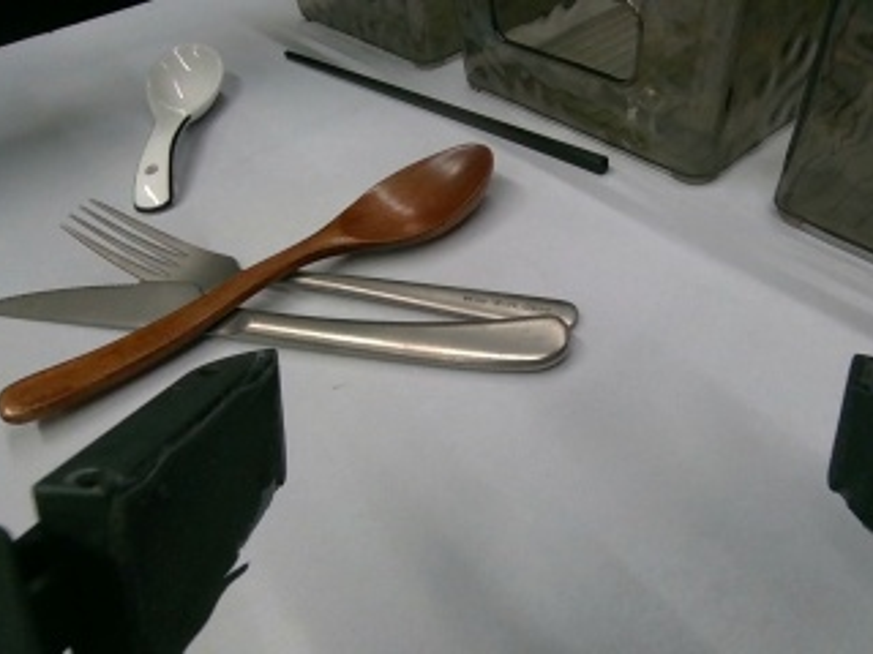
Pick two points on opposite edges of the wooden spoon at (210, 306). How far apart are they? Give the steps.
Real size: about 17.7 cm
Opposite edges: (2, 411), (492, 166)
Apparent size = sqrt((492 - 2)^2 + (411 - 166)^2) = 548 px
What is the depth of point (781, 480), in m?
0.146
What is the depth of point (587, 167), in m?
0.244
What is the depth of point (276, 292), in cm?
21.4
